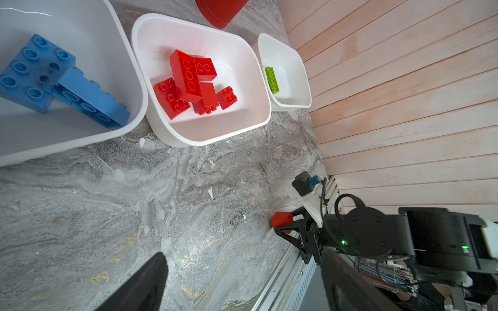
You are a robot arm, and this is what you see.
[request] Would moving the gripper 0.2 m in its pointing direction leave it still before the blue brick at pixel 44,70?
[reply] No
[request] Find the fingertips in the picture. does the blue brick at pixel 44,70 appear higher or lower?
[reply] Higher
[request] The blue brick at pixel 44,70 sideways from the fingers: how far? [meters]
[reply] 0.195 left
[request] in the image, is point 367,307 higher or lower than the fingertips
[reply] Lower
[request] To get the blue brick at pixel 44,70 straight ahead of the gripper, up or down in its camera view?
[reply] up
